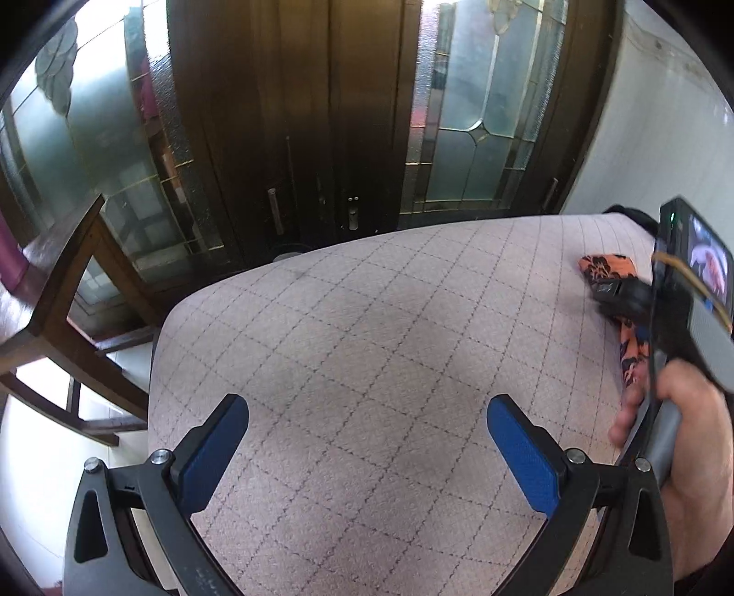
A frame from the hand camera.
Of the two, the spot at (x=195, y=306) and the spot at (x=238, y=267), which one is farther back?
A) the spot at (x=195, y=306)
B) the spot at (x=238, y=267)

B

I'm checking: the spot at (x=425, y=258) further than 13 cm from the camera?
A) No
B) Yes

B

Let me know the depth of the spot at (x=353, y=247).
A) 128.2 cm
B) 12.5 cm
C) 59.0 cm
D) 27.1 cm

D

camera to the spot at (x=200, y=403) distance pls
A) 8.4 cm
B) 3.9 cm
C) 17.9 cm
D) 38.2 cm

C

How far back from the lens is the spot at (x=561, y=184)?
A) 99.9 cm
B) 65.8 cm

B

how far the spot at (x=200, y=403) from the spot at (x=561, y=184)
A) 100.0 cm
B) 54.4 cm

A

